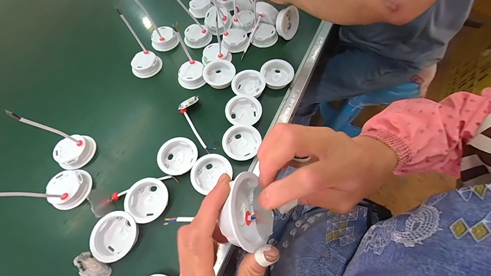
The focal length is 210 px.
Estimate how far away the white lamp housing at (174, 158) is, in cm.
39.2
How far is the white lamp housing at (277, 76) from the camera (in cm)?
45.7
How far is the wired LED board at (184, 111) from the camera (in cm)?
42.0
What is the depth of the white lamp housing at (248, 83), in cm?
44.6
